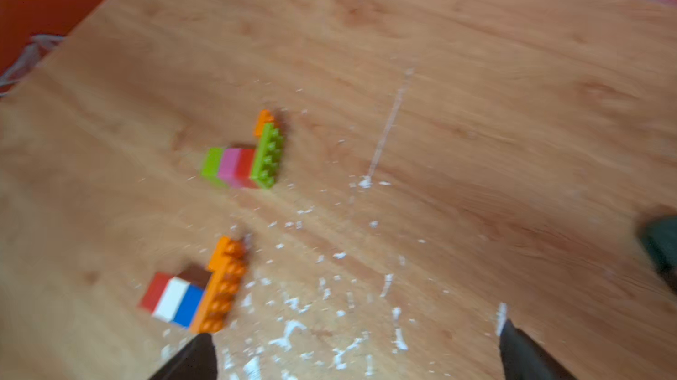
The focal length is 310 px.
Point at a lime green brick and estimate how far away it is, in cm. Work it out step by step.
Position in the image: (266, 161)
Edges: (260, 185), (274, 126)
Span in the image = sqrt((274 - 260)**2 + (185 - 126)**2) = 61 px
Real span ~ 6.6 cm
Distance from the camera = focal length * real span / span in the image = 310 * 6.6 / 61 = 33.5 cm
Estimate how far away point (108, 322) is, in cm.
31.0
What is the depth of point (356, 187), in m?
0.327
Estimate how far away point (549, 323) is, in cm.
26.0
